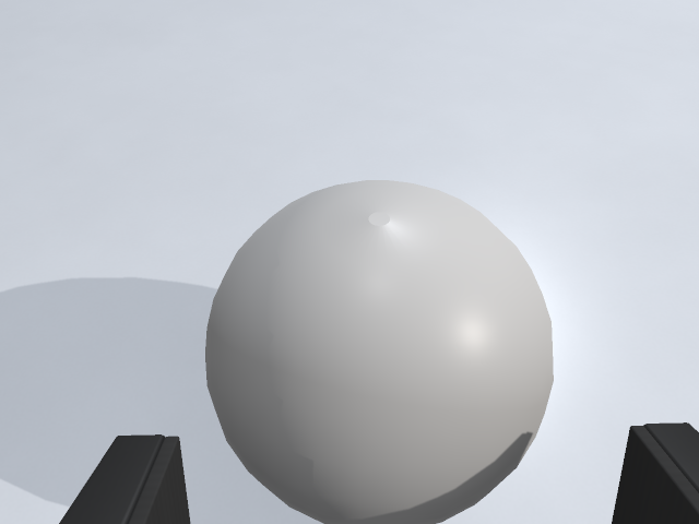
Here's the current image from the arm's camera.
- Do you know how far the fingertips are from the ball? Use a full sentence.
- The Euclidean distance from the gripper fingertips to the ball is 0.023 m.
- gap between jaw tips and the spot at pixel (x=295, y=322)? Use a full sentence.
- Measured from the fingertips, the spot at pixel (x=295, y=322) is 0.031 m away.
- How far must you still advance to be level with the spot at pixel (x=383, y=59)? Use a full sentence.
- The fingertips would come level with the spot at pixel (x=383, y=59) after a forward move of 0.231 m.
